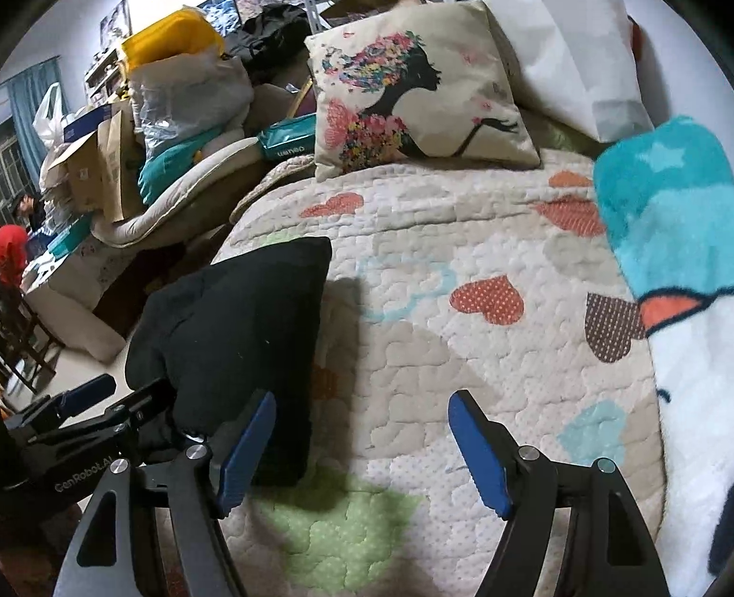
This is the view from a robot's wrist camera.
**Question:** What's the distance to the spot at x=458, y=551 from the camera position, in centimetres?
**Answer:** About 10.5 cm

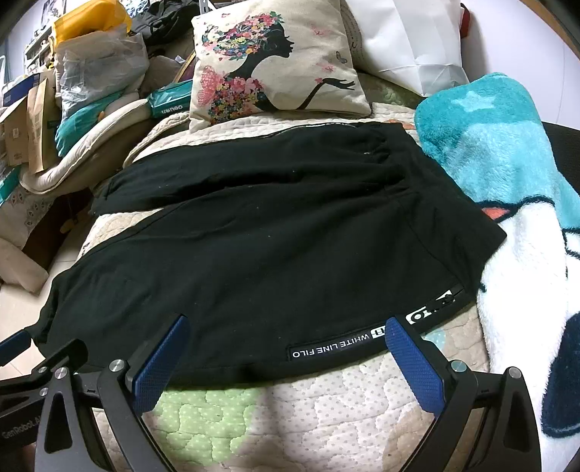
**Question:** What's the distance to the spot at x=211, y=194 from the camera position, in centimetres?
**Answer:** About 24.2 cm

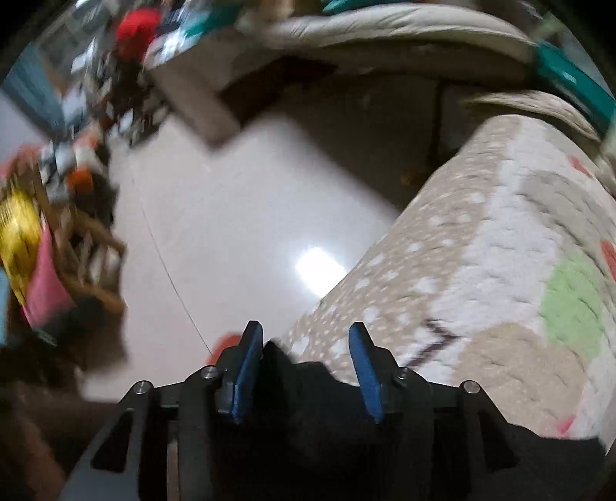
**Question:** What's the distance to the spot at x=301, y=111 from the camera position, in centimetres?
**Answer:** About 78.2 cm

